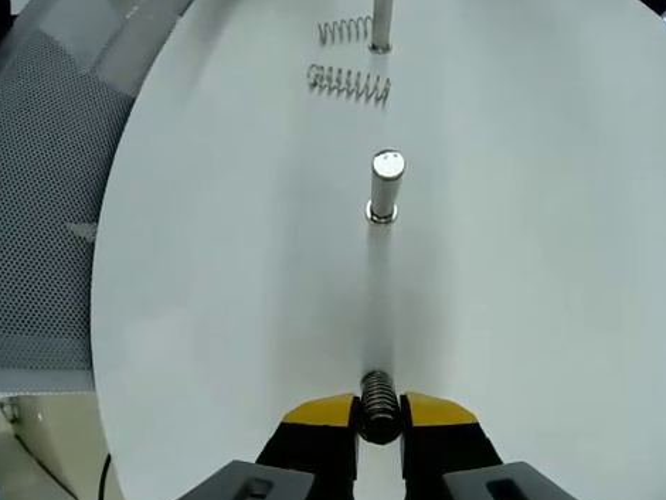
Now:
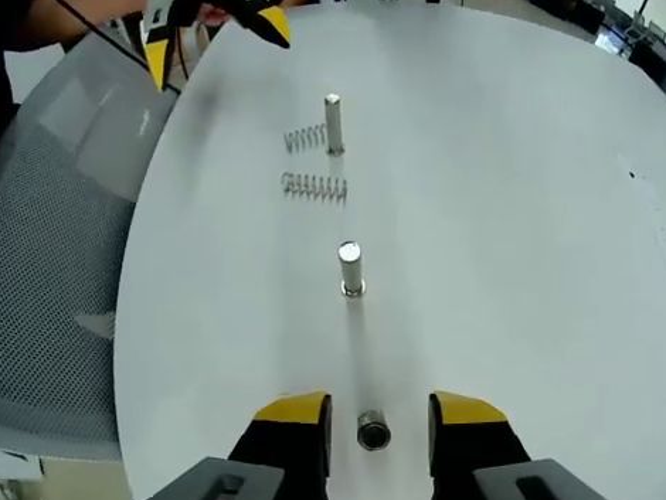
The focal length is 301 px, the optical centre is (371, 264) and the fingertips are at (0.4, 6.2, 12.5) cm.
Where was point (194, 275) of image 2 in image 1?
[188, 179]
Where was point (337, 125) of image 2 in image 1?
[387, 17]
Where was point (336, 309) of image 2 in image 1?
[357, 235]
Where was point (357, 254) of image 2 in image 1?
[399, 169]
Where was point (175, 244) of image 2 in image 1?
[171, 142]
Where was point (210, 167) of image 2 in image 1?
[226, 59]
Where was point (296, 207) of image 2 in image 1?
[324, 105]
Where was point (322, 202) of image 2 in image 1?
[357, 103]
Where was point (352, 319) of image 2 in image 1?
[374, 251]
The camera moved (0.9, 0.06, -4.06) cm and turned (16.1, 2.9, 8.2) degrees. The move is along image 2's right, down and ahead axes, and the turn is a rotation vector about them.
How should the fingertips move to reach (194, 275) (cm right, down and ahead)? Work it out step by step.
Same point in image 1: (188, 179)
Lens distortion: too large to triangulate
Depth by eye ≈ 20.4 cm
Right of the camera ≈ -13.7 cm
Down from the camera ≈ 0.8 cm
From the fingertips = (right, down, depth) − fingertips = (-13.7, 0.8, 20.4) − (0.4, 6.2, 12.5) = (-14.1, -5.4, 7.9) cm
Between the fingers? no
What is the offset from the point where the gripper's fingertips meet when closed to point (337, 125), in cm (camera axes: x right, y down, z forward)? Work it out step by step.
Same point in image 1: (387, 17)
Lens distortion: too large to triangulate
Depth by eye ≈ 22.2 cm
Right of the camera ≈ -2.7 cm
Down from the camera ≈ -11.2 cm
From the fingertips = (right, down, depth) − fingertips = (-2.7, -11.2, 22.2) − (0.4, 6.2, 12.5) = (-3.1, -17.4, 9.7) cm
Between the fingers? no
